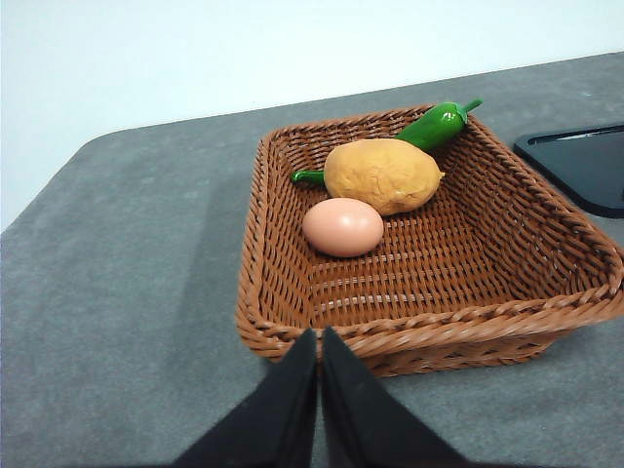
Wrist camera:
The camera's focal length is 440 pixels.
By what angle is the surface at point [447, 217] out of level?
About 1 deg
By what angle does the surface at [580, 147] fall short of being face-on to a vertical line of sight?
About 2 deg
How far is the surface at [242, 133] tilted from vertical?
About 90 deg
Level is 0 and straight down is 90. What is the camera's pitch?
About 33 deg
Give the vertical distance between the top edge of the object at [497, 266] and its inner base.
About 5.2 centimetres
